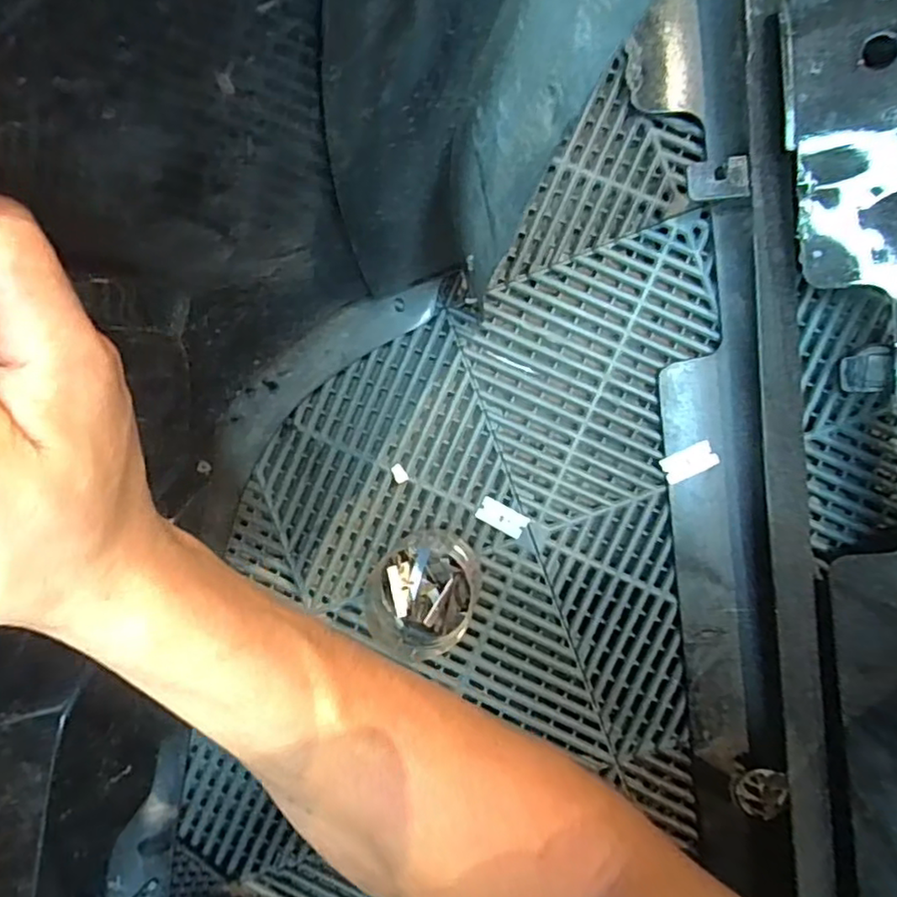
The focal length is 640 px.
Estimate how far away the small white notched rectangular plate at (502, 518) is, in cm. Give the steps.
Opposite edges: (479, 505), (526, 531)
Physical span ≈ 4.4 cm
Span in pixels = √((526 - 479)² + (531 - 505)²) = 54 px
Distance from the camera = focal length × physical span / span in pixels = 640 × 4.4 / 54 = 52.1 cm
